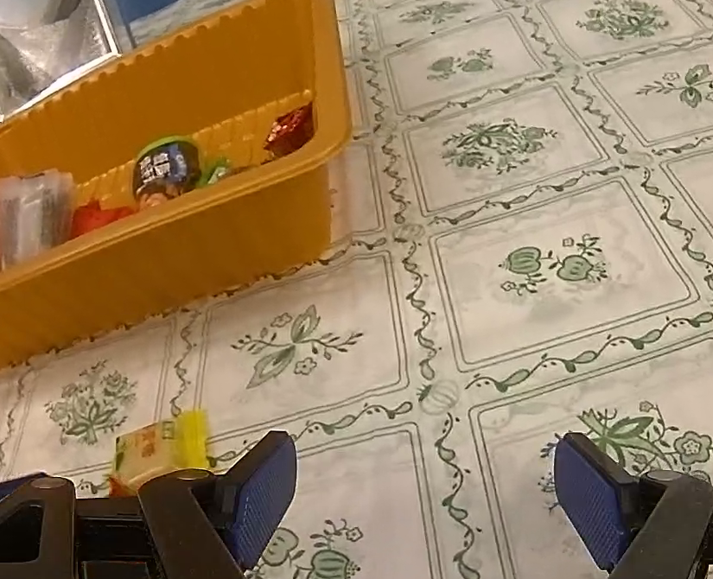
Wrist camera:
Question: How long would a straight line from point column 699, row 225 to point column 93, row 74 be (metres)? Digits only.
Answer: 0.366

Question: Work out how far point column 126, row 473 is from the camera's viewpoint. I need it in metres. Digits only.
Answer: 0.214

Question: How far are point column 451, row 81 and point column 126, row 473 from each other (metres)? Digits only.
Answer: 0.260

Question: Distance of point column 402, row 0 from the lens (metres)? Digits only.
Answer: 0.453

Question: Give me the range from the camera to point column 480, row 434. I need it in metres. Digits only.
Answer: 0.191

